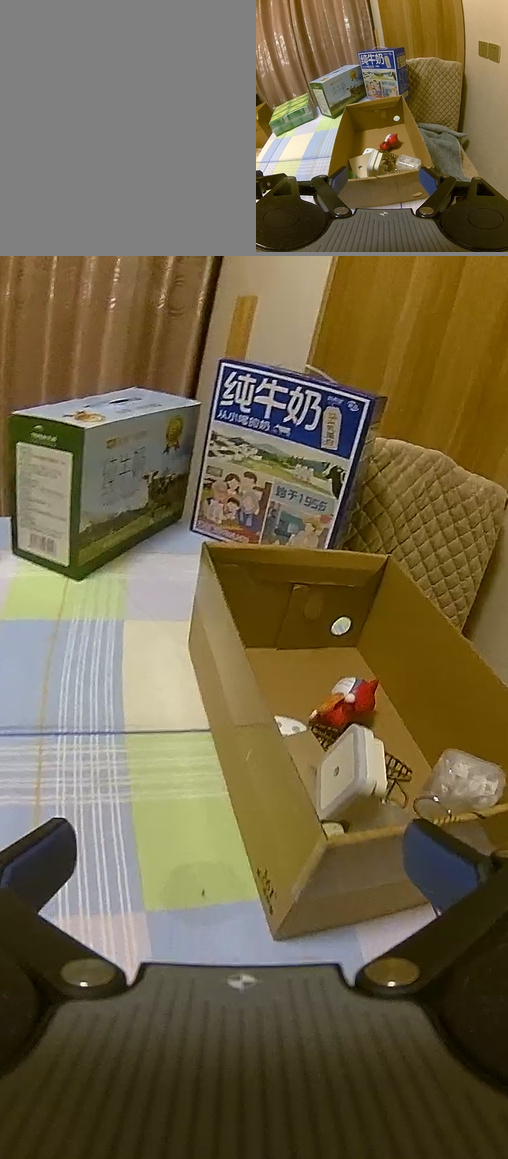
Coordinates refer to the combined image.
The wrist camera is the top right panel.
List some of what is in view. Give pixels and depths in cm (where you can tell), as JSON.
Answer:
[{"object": "white square plug adapter", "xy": [373, 161], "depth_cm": 35.1}, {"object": "clear plastic case", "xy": [408, 161]}]

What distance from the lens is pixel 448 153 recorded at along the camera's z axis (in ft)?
2.38

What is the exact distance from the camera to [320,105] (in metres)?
0.72

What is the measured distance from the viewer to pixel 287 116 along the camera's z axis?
66.1cm

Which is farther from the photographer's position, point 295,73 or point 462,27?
point 295,73

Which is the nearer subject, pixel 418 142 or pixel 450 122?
pixel 418 142

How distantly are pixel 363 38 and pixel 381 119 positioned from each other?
1260 millimetres

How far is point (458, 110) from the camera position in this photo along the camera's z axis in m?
0.84

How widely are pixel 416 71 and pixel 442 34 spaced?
291mm

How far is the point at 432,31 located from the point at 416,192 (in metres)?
0.79

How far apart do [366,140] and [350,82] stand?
363 mm

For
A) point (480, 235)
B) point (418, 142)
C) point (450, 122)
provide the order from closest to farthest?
1. point (480, 235)
2. point (418, 142)
3. point (450, 122)

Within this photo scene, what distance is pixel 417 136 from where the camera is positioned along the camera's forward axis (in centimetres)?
35.9

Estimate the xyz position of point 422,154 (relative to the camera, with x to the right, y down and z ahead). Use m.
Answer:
(0.095, 0.067, 0.332)

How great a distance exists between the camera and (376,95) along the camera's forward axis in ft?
2.56

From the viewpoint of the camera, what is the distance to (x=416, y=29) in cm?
64.3

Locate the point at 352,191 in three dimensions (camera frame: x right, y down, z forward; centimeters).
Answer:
(-6.2, 13.5, 27.3)

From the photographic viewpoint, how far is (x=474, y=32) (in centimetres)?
56.1
